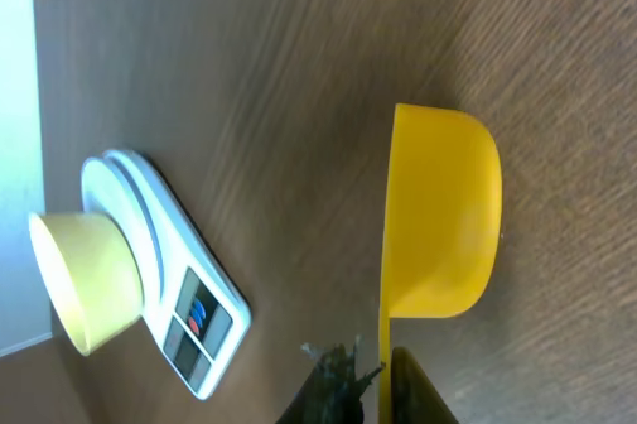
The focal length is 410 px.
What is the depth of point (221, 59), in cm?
25.1
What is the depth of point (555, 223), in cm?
14.3
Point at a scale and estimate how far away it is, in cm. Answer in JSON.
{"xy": [196, 314], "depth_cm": 31.8}
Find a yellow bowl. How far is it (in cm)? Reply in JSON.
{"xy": [87, 265], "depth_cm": 29.5}
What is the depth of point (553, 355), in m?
0.156
